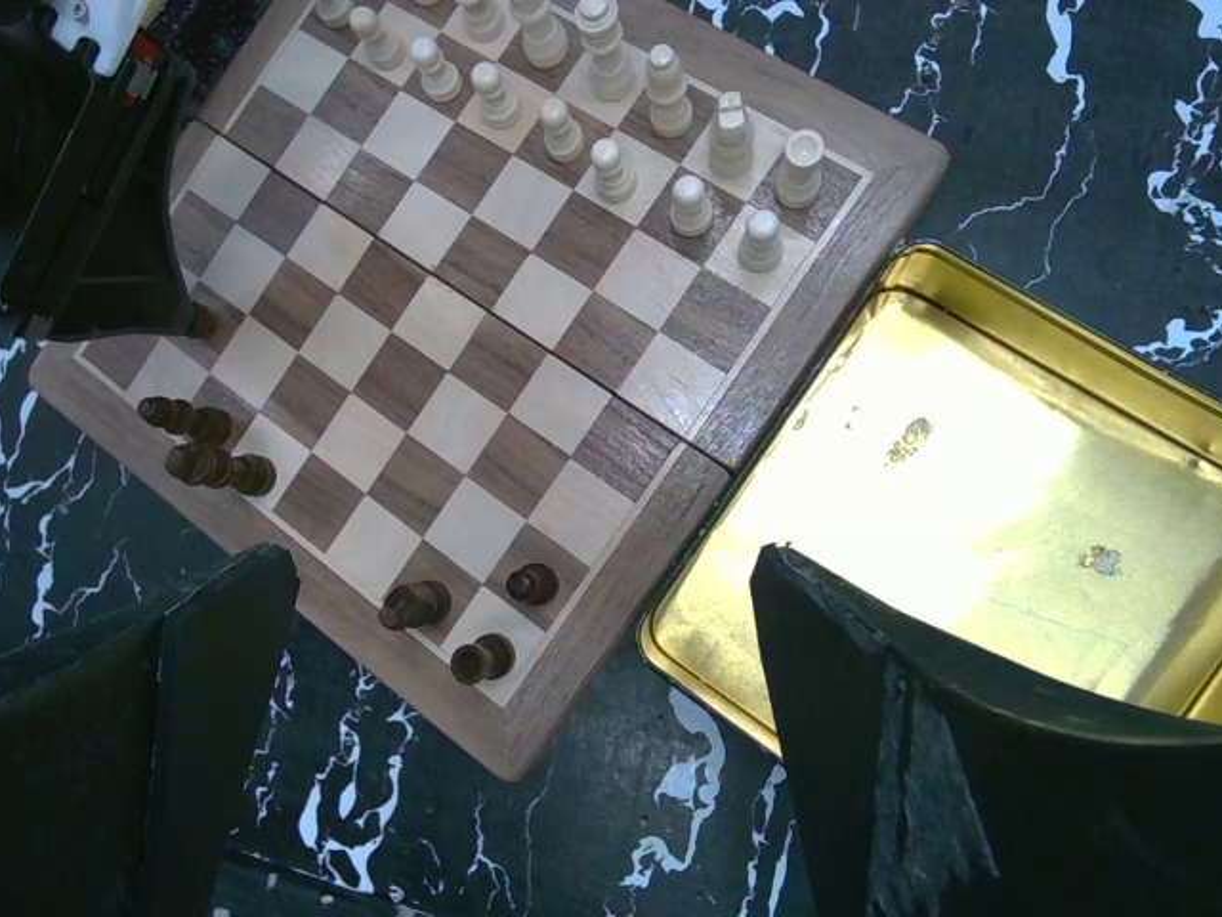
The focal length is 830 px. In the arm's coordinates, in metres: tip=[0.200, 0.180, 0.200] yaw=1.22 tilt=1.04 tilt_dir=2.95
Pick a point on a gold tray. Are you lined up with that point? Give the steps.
Gold tray: at (1089, 497)
Spot straight below the gripper: (644, 576)
Error right in the image ≈ 0.158 m
Error up in the image ≈ 0.027 m
Image right, in the arm's axes = (cos(yaw), sin(yaw)) = (cos(1.22), sin(1.22)) = (0.344, 0.939)
Image up, in the arm's axes = (-sin(yaw), cos(yaw)) = (-0.939, 0.344)
Move = error right * image right + error up * image up = 0.158 * (0.344, 0.939) + 0.027 * (-0.939, 0.344) = (0.029, 0.158) m
Target = tip + move = (0.200, 0.180) + (0.029, 0.158) = (0.229, 0.338) m
Length of the move = sqrt(0.029^2 + 0.158^2) = 0.161 m
Lined up (within 0.02 m)? 0.161 >= 0.02, so no
